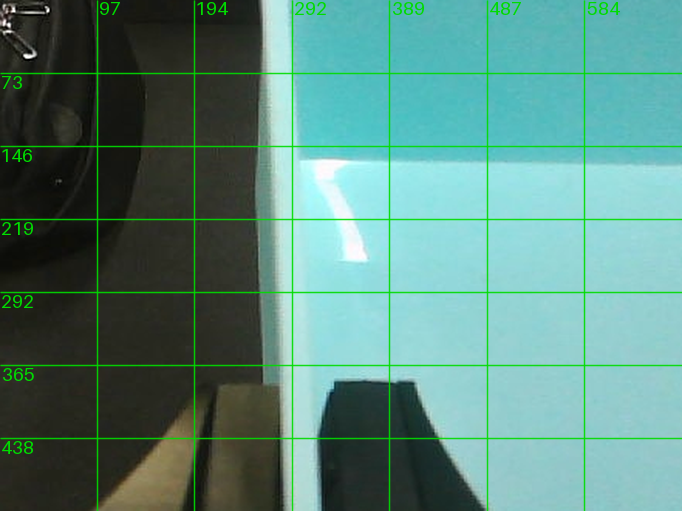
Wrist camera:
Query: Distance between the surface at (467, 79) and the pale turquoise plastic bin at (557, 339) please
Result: ~3.1 inches
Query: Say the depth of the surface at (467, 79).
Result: ~9.0 inches
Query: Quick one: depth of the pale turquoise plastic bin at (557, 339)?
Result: ~8.9 inches
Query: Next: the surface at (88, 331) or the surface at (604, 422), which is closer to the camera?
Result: the surface at (604, 422)
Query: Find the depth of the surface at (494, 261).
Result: ~9.2 inches
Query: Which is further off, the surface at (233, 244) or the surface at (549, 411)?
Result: the surface at (233, 244)
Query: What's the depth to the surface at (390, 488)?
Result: ~3.3 inches
